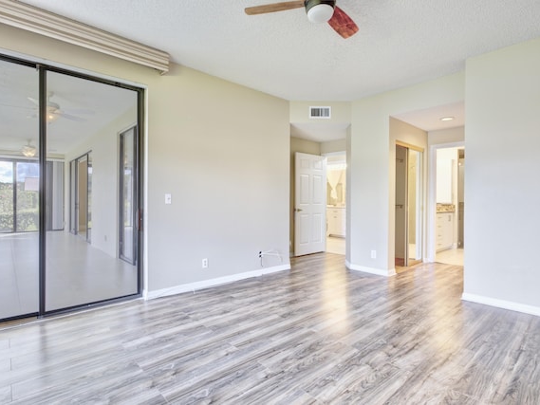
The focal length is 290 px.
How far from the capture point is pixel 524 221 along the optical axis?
9.93 feet

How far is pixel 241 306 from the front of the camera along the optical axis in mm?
3171

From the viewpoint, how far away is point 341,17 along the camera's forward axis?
219 centimetres

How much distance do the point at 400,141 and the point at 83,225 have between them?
186 inches

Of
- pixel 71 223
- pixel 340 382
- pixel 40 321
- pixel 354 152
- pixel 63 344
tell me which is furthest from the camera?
pixel 354 152

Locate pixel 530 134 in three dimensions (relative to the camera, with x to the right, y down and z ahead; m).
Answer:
(2.66, -0.70, 2.99)

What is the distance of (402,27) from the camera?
2.73 metres

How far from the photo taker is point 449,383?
185 cm

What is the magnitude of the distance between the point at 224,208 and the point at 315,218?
8.77 feet

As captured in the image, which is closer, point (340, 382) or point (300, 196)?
point (340, 382)

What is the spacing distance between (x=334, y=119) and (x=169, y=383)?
14.1 feet

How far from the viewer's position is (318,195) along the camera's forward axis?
6.28 m

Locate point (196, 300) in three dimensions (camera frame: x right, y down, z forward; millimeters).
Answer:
(-846, 1132, 3375)

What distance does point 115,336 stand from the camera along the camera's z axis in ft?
8.17

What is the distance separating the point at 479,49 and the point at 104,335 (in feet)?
15.3

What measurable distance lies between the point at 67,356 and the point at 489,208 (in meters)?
4.24

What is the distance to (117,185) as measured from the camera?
3.71 meters

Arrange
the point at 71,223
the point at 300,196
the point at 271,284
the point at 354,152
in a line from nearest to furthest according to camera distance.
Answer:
the point at 71,223 < the point at 271,284 < the point at 354,152 < the point at 300,196

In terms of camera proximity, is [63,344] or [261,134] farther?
[261,134]

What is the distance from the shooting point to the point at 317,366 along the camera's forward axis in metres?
2.04

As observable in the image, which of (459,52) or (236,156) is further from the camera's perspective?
(236,156)

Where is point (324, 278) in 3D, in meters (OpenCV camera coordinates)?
(0.80, 1.13, 4.34)

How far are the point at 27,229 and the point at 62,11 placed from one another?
79.1 inches
